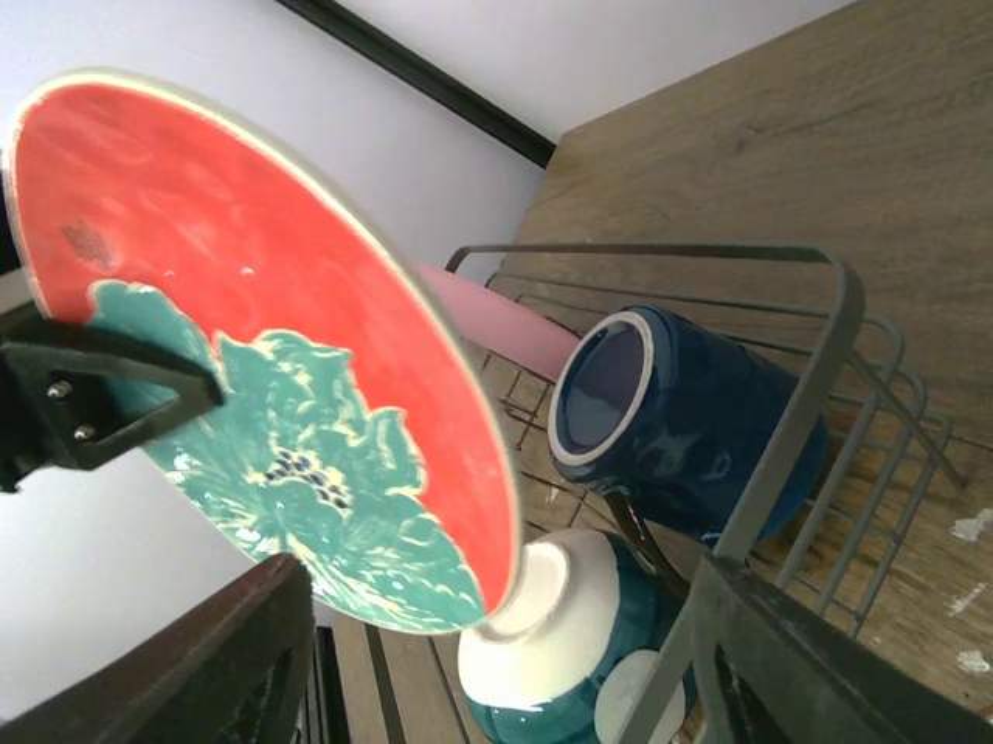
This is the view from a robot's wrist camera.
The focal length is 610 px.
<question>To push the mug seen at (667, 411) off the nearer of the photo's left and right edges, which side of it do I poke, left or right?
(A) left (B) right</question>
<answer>(A)</answer>
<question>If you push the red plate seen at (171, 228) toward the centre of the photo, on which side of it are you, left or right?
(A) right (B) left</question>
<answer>(B)</answer>
